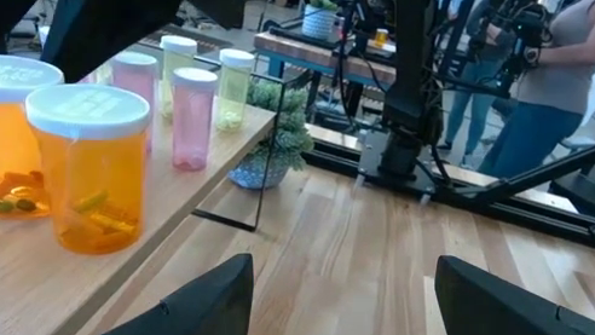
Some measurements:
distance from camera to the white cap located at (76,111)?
Approximately 5.9 in

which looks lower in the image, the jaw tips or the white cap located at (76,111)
The jaw tips

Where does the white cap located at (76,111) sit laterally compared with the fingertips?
Left by 4.1 in

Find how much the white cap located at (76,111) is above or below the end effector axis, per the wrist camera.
Up by 1.5 in

